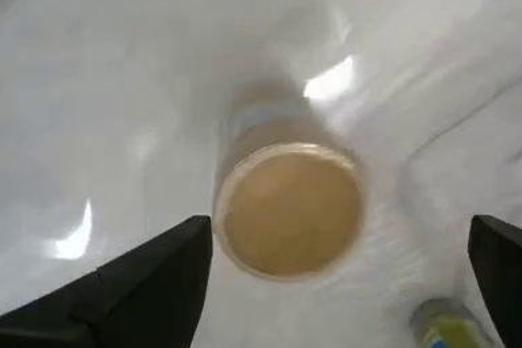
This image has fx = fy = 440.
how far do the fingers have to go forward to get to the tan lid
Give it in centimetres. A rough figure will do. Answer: Around 5 centimeters
